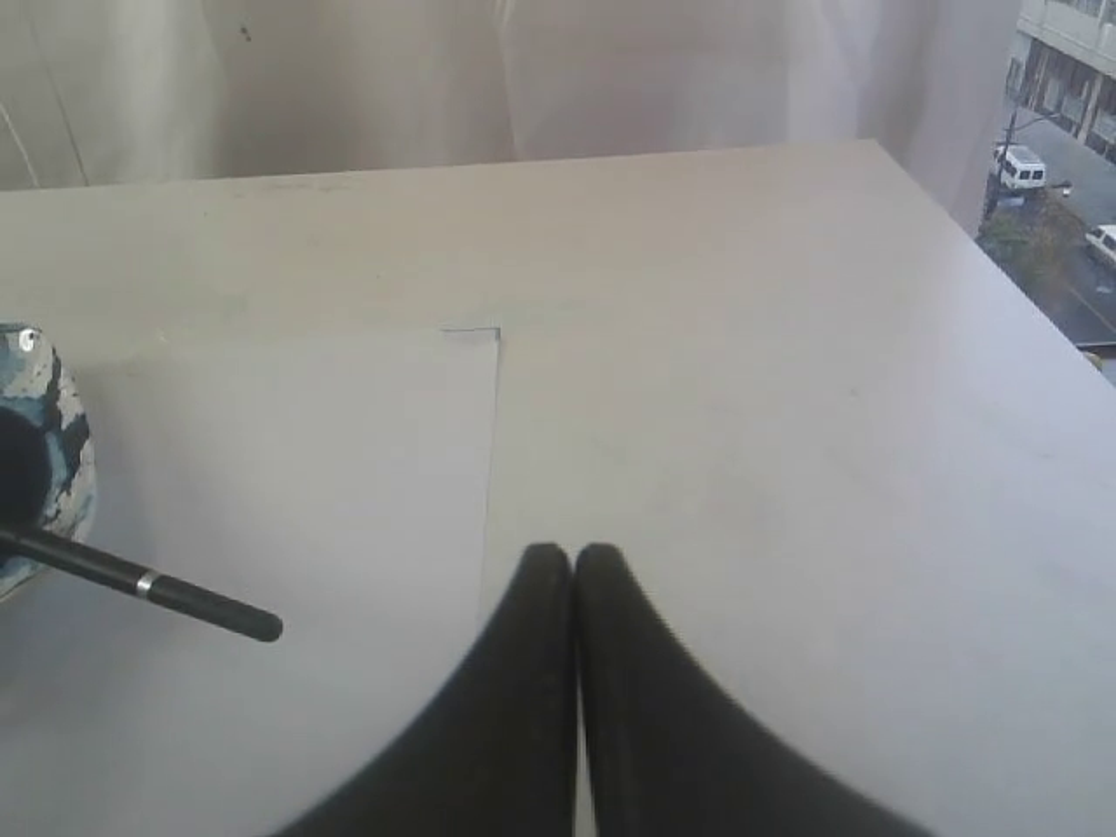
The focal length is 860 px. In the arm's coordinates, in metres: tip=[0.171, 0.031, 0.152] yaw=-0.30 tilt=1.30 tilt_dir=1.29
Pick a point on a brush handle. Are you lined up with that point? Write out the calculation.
Brush handle: at (95, 565)
Spot straight below the gripper: below the image
Error right in the image ≈ -0.162 m
Error up in the image ≈ 0.124 m
Image right, in the arm's axes = (cos(yaw), sin(yaw)) = (cos(-0.30), sin(-0.30)) = (0.955, -0.296)
Image up, in the arm's axes = (-sin(yaw), cos(yaw)) = (0.296, 0.955)
Move = error right * image right + error up * image up = -0.162 * (0.955, -0.296) + 0.124 * (0.296, 0.955) = (-0.118, 0.166) m
New position = tip + move = (0.171, 0.031) + (-0.118, 0.166) = (0.053, 0.197) m
Length of the move = sqrt((-0.118)^2 + 0.166^2) = 0.204 m
Lined up (within 0.02 m)? 0.204 >= 0.02, so no
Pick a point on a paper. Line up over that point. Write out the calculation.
Paper: at (297, 478)
Spot straight below the gripper: below the image
Error right in the image ≈ -0.126 m
Error up in the image ≈ 0.218 m
Image right, in the arm's axes = (cos(yaw), sin(yaw)) = (cos(-0.30), sin(-0.30)) = (0.955, -0.296)
Image up, in the arm's axes = (-sin(yaw), cos(yaw)) = (0.296, 0.955)
Move = error right * image right + error up * image up = -0.126 * (0.955, -0.296) + 0.218 * (0.296, 0.955) = (-0.056, 0.245) m
New position = tip + move = (0.171, 0.031) + (-0.056, 0.245) = (0.115, 0.276) m
Length of the move = sqrt((-0.056)^2 + 0.245^2) = 0.251 m
Lined up already (within 0.02 m)? 0.251 >= 0.02, so no
